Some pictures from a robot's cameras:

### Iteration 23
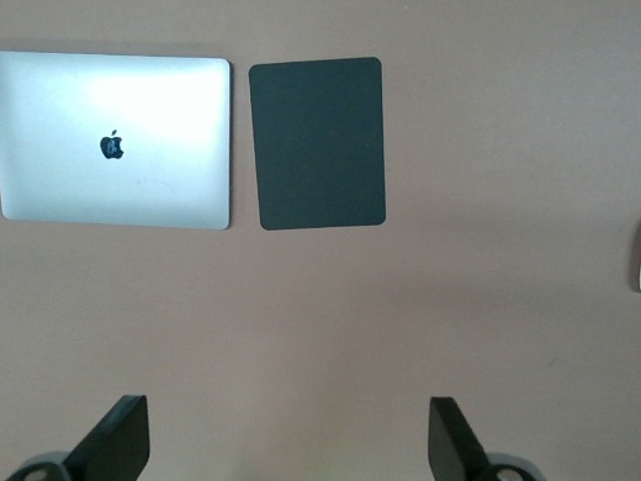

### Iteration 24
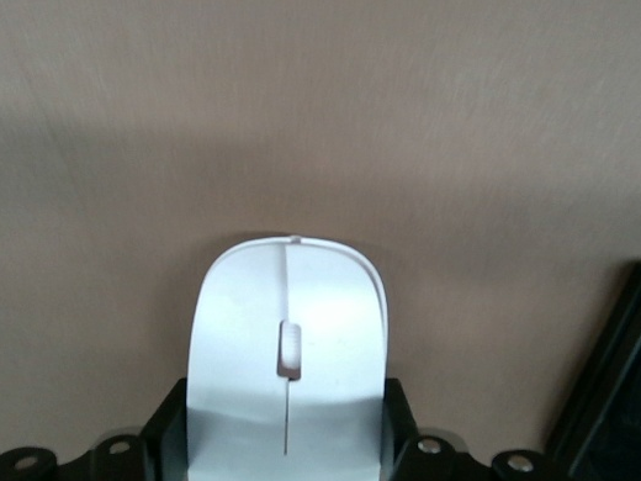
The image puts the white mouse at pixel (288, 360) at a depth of 14 centimetres.
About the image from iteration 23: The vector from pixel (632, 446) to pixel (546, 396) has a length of 15 centimetres.
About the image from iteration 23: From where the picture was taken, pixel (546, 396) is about 67 centimetres away.
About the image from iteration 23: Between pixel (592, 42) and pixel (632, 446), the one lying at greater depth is pixel (632, 446).
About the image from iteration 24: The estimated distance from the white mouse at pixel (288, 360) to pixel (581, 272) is 10 centimetres.
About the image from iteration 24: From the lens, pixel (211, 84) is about 14 centimetres away.
